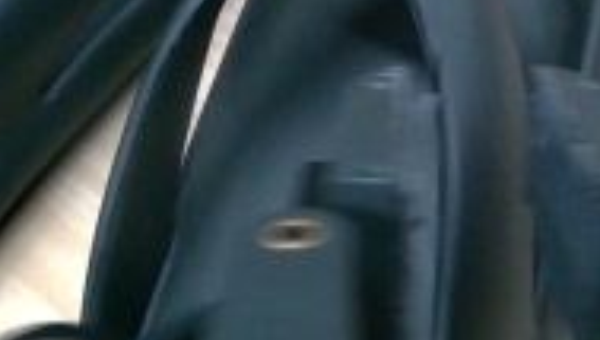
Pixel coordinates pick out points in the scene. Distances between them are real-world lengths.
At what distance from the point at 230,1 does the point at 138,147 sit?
0.07 meters

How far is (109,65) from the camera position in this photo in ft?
0.74

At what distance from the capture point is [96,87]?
229mm

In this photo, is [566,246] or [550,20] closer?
[566,246]

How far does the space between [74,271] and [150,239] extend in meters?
0.03

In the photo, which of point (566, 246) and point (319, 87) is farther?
point (319, 87)

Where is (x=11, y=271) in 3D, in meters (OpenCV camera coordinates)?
(-0.087, 0.030, 0.233)

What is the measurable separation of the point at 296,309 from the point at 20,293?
0.608 feet

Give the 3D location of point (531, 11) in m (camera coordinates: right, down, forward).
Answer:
(0.064, -0.044, 0.181)

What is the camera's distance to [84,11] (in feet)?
0.69

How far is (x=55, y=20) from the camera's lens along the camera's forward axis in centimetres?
20.6

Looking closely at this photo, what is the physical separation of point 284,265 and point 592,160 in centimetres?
3.7

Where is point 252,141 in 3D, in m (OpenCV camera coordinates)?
(-0.013, -0.009, 0.207)

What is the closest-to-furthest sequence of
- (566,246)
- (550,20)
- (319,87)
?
1. (566,246)
2. (550,20)
3. (319,87)

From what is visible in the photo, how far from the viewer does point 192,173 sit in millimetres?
211

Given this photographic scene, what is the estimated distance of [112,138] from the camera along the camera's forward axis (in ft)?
0.78

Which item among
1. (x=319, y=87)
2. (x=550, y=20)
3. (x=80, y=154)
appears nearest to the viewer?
(x=550, y=20)

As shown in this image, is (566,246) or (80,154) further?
(80,154)

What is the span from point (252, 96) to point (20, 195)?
0.09 meters

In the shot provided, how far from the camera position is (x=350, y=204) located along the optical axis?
0.08 m

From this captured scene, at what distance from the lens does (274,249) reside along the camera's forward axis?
0.07 meters

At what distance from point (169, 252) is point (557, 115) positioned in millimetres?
141

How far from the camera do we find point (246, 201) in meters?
0.20
